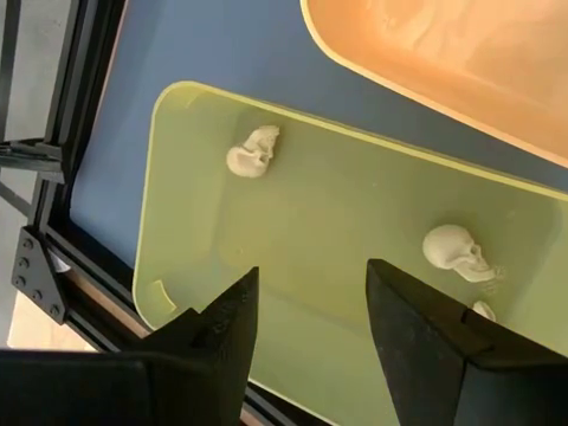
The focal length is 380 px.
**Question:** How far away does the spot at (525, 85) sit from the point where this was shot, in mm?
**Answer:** 166 mm

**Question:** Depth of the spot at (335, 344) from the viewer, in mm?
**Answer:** 237 mm

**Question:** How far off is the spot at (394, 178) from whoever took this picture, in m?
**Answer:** 0.198 m

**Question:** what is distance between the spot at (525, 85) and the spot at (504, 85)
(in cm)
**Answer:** 0.8 cm

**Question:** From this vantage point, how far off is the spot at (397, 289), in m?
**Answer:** 0.087 m

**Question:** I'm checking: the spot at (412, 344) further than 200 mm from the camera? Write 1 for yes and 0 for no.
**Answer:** 0

